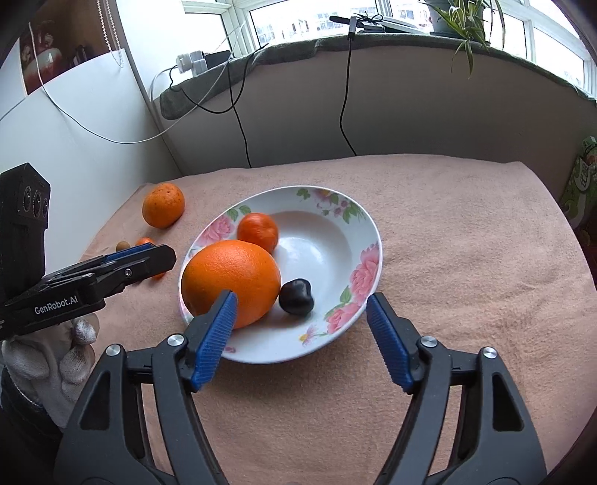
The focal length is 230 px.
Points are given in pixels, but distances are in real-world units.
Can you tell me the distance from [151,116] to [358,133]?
21.25 inches

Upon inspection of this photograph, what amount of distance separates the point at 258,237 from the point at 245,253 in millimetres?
46

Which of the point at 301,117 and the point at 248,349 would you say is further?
the point at 301,117

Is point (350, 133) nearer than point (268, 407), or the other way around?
point (268, 407)

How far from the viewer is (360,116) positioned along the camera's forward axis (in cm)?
38.5

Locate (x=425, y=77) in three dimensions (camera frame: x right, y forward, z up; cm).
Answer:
(22.7, 29.6, 28.7)

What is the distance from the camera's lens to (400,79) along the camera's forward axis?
314 millimetres

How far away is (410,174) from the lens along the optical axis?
0.26 metres

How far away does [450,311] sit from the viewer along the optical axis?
0.14m

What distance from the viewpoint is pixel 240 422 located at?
116 millimetres

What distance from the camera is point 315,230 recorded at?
0.22 metres

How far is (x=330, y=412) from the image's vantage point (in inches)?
4.46

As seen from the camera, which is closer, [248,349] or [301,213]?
[248,349]

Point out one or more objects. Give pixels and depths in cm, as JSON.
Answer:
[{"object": "plate", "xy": [367, 239], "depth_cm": 17.5}]

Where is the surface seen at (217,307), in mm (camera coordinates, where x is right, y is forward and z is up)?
(-37, 94, -32)

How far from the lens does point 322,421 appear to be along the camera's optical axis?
0.360 feet

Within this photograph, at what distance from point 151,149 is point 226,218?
1.523ft

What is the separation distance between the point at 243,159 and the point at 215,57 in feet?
0.91
